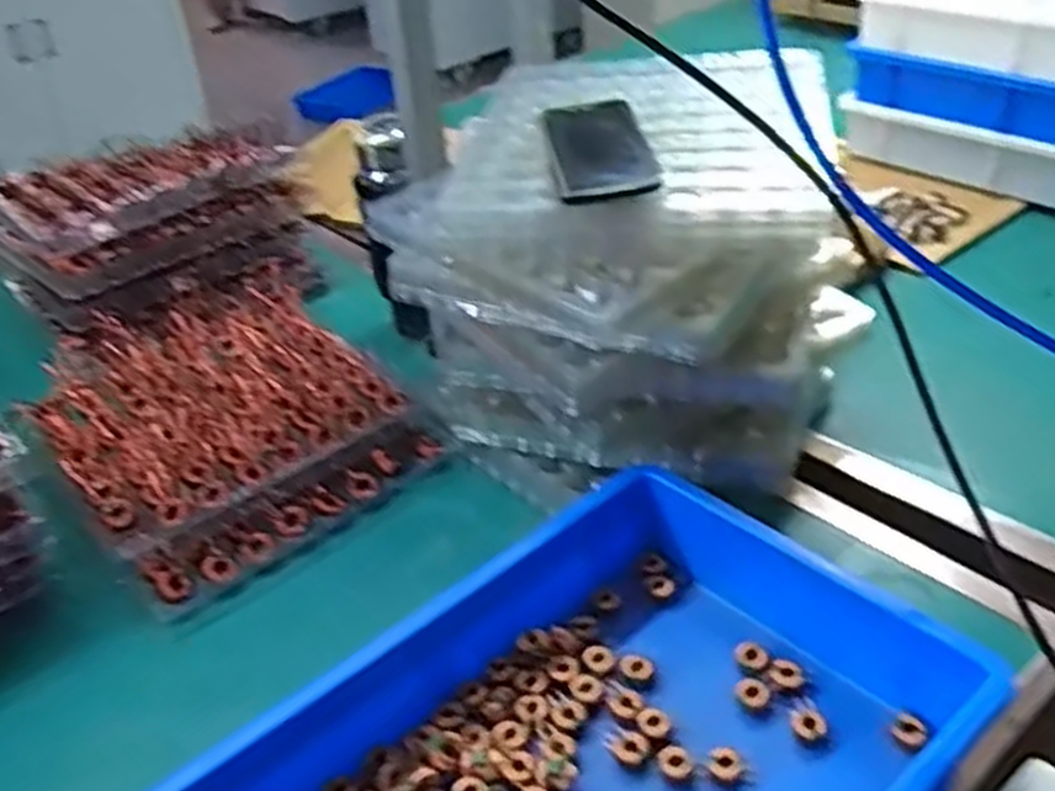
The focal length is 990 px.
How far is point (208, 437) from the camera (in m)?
0.872
